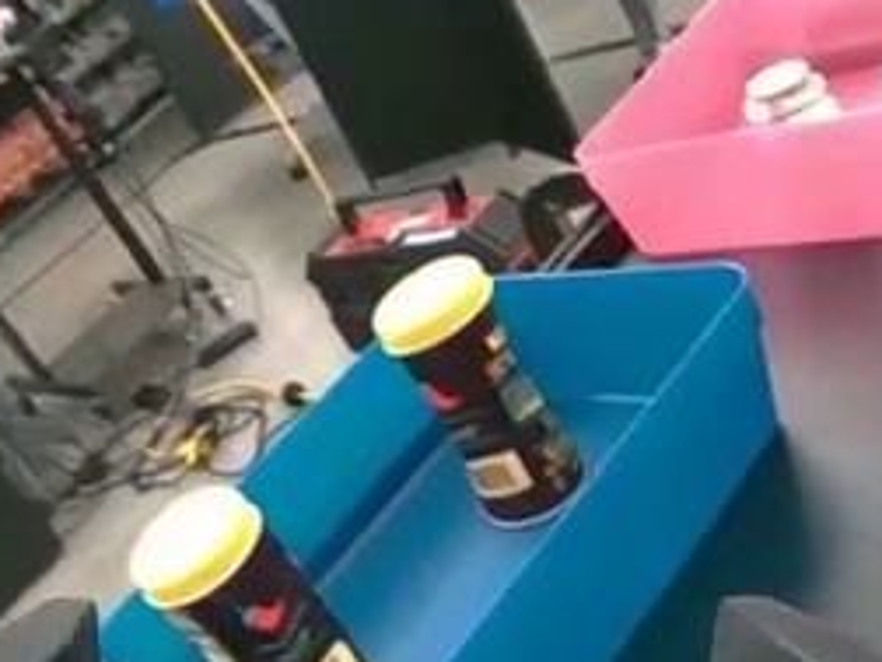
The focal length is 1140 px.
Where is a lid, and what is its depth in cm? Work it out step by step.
Location: (201, 537)
Opposite edges: (145, 595), (244, 496)
Span in pixels = sqrt((244 - 145)**2 + (595 - 496)**2) = 140 px
Actual span ~ 5.0 cm
Depth = focal length * actual span / span in pixels = 1140 * 5.0 / 140 = 40.7 cm
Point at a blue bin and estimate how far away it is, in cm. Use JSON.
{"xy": [582, 569], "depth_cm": 38.0}
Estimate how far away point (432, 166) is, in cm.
339.9
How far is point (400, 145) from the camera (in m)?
3.46
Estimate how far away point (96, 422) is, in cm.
346.7
